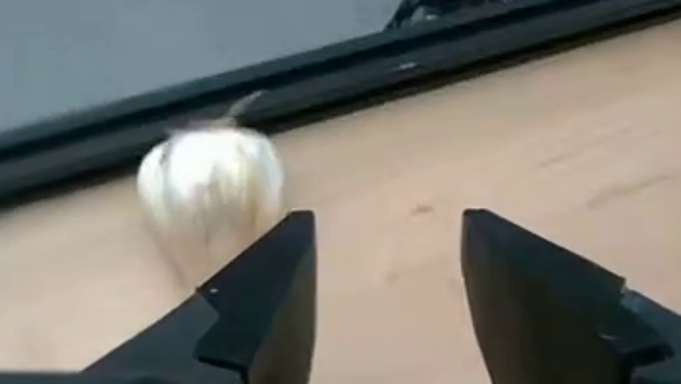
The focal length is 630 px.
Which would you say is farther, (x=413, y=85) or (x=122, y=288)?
(x=413, y=85)

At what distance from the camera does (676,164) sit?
23.4 centimetres

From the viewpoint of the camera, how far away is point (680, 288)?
21.4cm

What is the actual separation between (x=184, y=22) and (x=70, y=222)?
3.905ft

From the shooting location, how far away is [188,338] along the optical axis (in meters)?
0.065

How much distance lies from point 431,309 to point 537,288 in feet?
0.432

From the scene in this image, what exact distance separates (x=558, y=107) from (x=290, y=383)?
190 mm

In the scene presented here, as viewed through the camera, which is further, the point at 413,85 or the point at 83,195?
the point at 413,85

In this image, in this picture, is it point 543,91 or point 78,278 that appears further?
point 543,91

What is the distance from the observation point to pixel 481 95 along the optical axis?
0.794 ft

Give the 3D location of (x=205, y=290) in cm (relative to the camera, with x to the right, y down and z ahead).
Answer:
(-1.6, 1.2, 7.5)

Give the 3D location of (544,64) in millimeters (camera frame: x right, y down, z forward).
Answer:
(82, -52, 250)

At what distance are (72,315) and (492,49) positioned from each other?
17.4 centimetres

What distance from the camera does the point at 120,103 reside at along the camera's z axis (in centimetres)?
21.2

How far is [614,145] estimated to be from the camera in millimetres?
236

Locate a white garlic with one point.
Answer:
(211, 182)

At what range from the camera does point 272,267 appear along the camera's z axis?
8.2cm

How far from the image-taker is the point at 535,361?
0.255 feet
